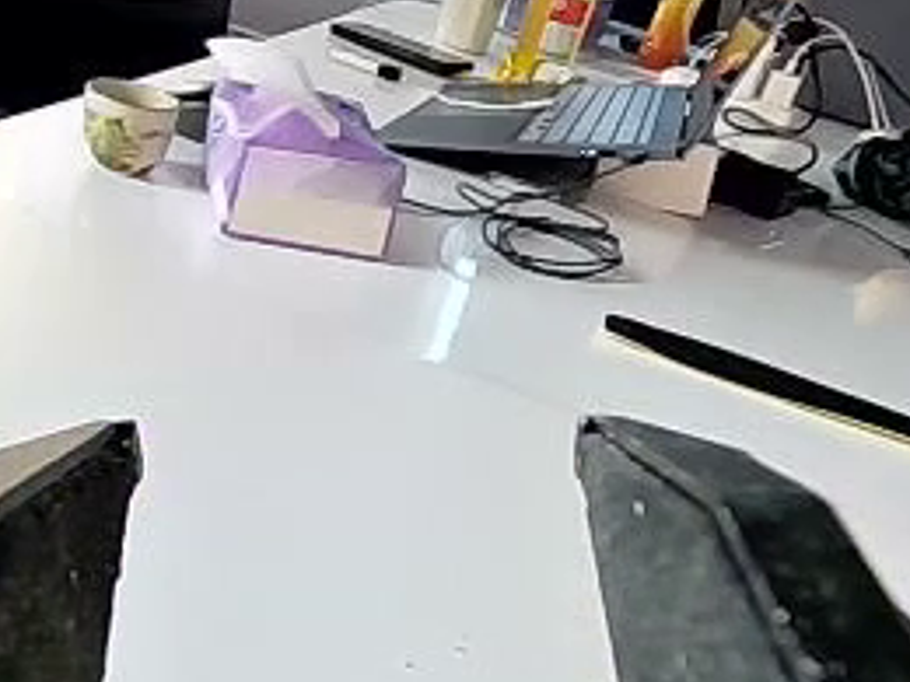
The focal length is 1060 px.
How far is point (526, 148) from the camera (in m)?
0.771
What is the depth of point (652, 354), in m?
0.586
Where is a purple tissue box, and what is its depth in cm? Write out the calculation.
Position in the image: (288, 187)
Endpoints: (206, 154), (400, 186)
Apparent size = √((400 − 206)² + (186 − 154)²) = 197 px
Physical size ≈ 10.8 cm
Distance = focal length × physical size ÷ apparent size = 1060 × 10.8 ÷ 197 = 58.1 cm
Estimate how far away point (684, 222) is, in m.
0.851
